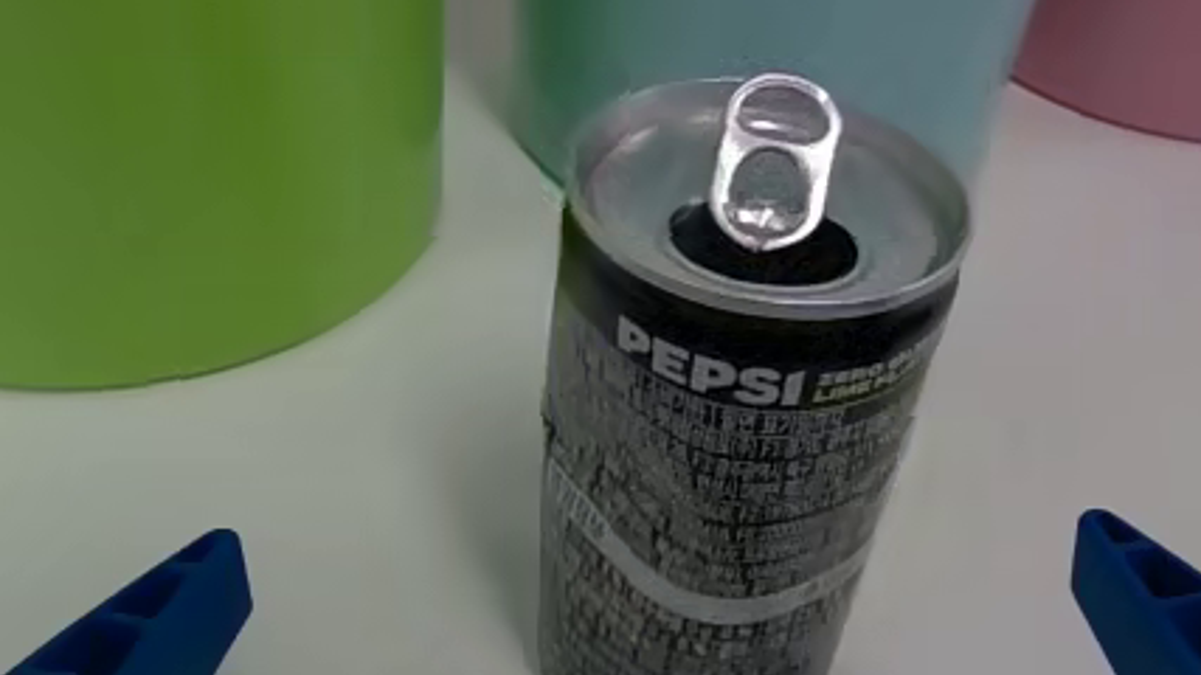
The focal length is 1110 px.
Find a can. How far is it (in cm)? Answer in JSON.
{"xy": [749, 420], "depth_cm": 13.0}
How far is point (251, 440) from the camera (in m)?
0.237
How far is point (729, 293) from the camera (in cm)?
12.3
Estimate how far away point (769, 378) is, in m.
0.127
